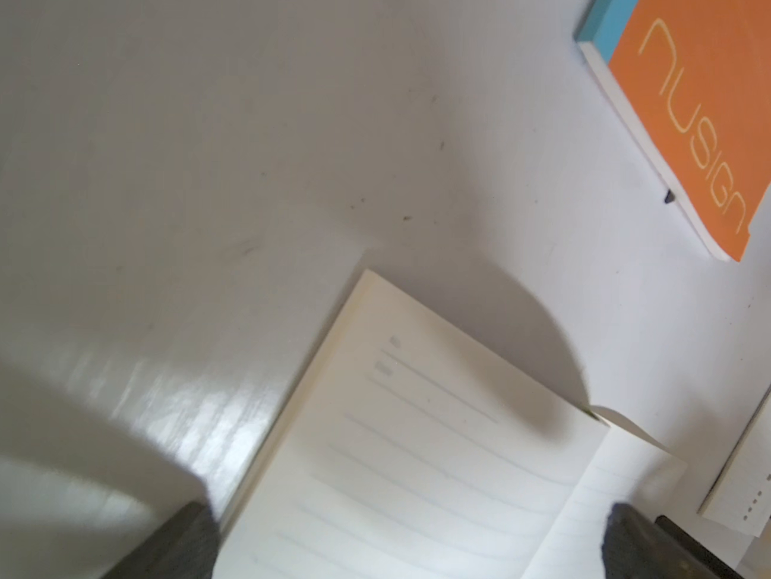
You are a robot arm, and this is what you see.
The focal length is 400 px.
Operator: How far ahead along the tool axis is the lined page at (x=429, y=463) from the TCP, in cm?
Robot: Still 2.9 centimetres.
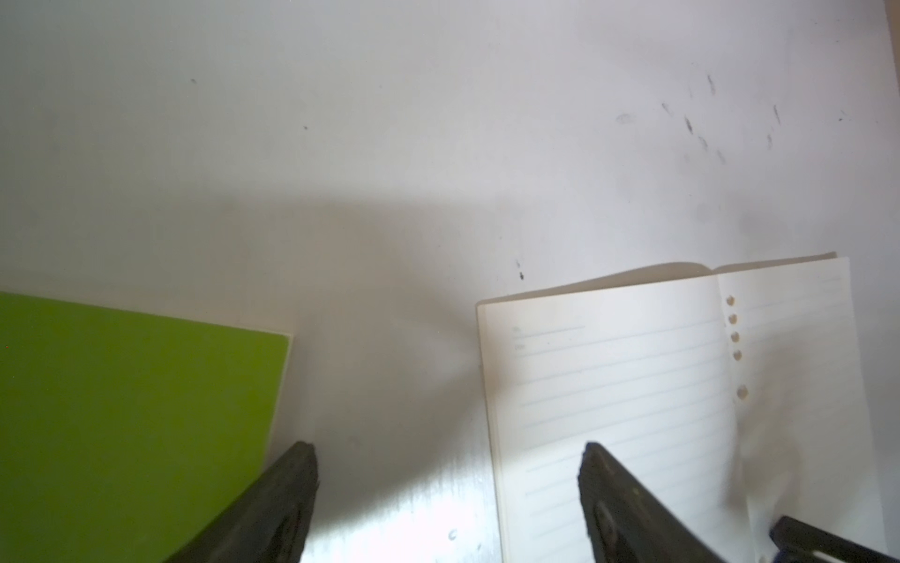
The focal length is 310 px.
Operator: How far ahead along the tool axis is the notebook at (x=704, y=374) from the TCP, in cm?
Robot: Still 6.4 centimetres.
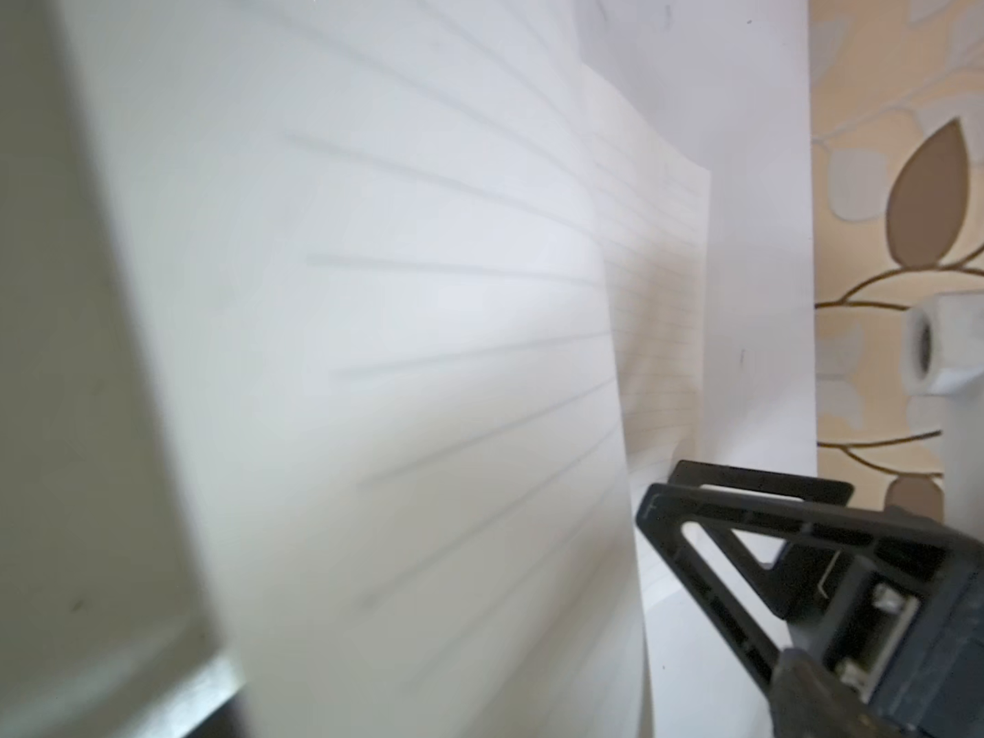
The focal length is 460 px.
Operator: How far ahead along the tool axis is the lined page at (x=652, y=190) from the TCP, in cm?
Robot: Still 16.7 centimetres.
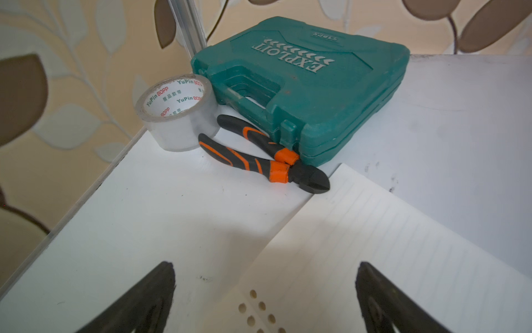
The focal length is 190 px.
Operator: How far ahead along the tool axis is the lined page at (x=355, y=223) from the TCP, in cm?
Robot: Still 6.1 centimetres.
